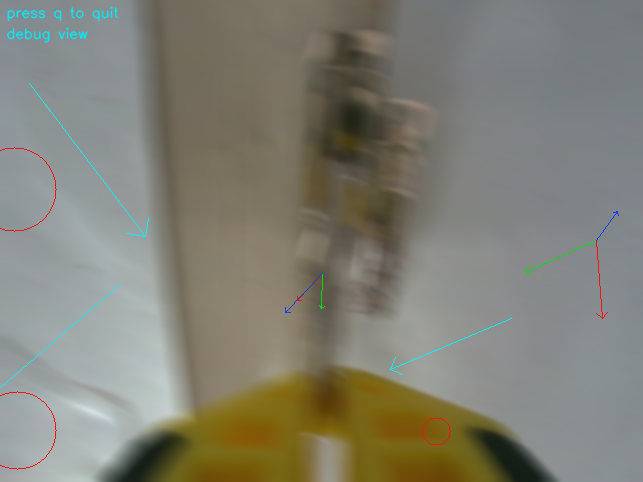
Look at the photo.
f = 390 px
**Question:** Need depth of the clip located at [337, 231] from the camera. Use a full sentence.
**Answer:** The clip located at [337, 231] appears at a camera distance of 8.8 centimetres.

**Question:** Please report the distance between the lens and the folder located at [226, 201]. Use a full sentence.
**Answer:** The folder located at [226, 201] appears at a camera distance of 11.7 centimetres.

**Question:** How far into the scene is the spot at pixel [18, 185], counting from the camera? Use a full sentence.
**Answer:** From the lens, the spot at pixel [18, 185] is about 11.6 centimetres away.

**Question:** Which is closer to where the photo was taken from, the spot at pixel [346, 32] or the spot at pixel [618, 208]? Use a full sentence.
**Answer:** Between the spot at pixel [346, 32] and the spot at pixel [618, 208], the one closer to the camera is the spot at pixel [346, 32].

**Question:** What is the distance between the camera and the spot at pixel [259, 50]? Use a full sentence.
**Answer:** In camera coordinates, the spot at pixel [259, 50] has a depth of 9.9 centimetres.

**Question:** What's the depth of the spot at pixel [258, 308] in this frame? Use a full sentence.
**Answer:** The range from the camera to the spot at pixel [258, 308] is 13.4 centimetres.

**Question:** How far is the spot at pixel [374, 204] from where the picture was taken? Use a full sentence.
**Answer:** The spot at pixel [374, 204] lies at roughly 10.6 centimetres from the camera.

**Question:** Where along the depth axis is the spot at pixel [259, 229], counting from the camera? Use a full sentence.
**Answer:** The spot at pixel [259, 229] lies at roughly 12.1 centimetres from the camera.

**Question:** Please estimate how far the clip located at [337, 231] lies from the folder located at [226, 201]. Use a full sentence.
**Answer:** The segment joining the clip located at [337, 231] and the folder located at [226, 201] has a length of 4.4 centimetres.

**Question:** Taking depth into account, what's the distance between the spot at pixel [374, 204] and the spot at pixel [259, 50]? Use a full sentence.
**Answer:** The straight-line distance between the spot at pixel [374, 204] and the spot at pixel [259, 50] is 4.9 centimetres.

